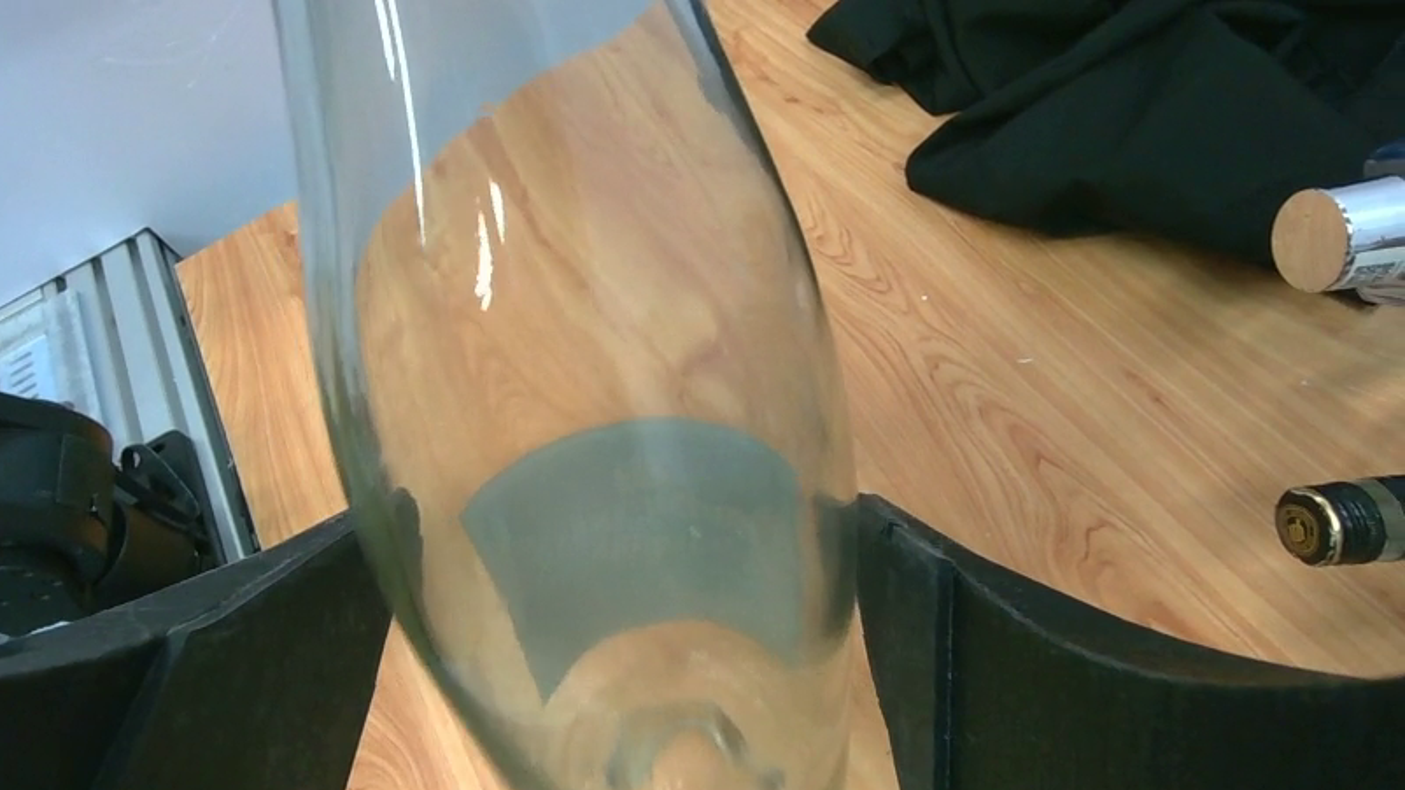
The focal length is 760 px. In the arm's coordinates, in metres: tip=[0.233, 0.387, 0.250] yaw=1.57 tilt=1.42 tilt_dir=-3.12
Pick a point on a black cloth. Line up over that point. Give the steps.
Black cloth: pixel (1160, 112)
Spot straight below the gripper: (727, 719)
Gap right in the image ≈ 0.236 m
Gap up in the image ≈ 0.260 m
Image right, in the arm's axes = (cos(yaw), sin(yaw)) = (cos(1.57), sin(1.57)) = (0.001, 1.000)
Image up, in the arm's axes = (-sin(yaw), cos(yaw)) = (-1.000, 0.001)
Move = gap right × image right + gap up × image up = 0.236 × (0.001, 1.000) + 0.260 × (-1.000, 0.001) = (-0.260, 0.236) m
Target = tip + move = (0.233, 0.387) + (-0.260, 0.236) = (-0.027, 0.623) m
Distance to move = √((-0.260)² + 0.236²) = 0.351 m
Lined up to begin with (within 0.02 m)? 0.351 ≥ 0.02, so no
